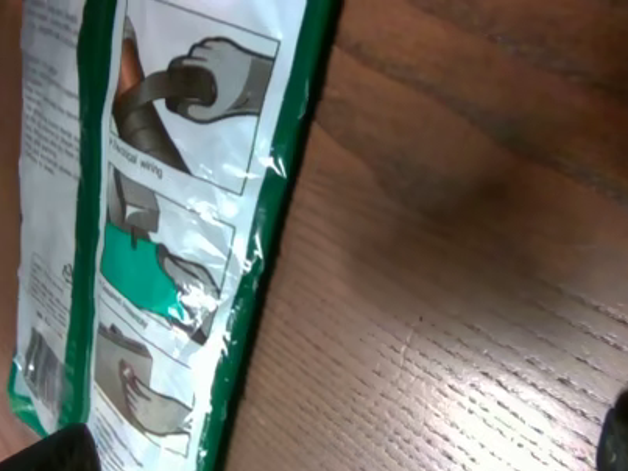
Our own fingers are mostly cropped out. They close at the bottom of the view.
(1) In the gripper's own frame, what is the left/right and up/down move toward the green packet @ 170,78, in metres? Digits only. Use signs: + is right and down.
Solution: -0.044, -0.064
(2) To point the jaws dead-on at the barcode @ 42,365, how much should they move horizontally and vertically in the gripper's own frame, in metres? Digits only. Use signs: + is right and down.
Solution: -0.133, 0.057
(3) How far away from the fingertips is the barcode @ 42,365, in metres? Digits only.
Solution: 0.184
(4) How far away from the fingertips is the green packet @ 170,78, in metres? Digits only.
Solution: 0.102
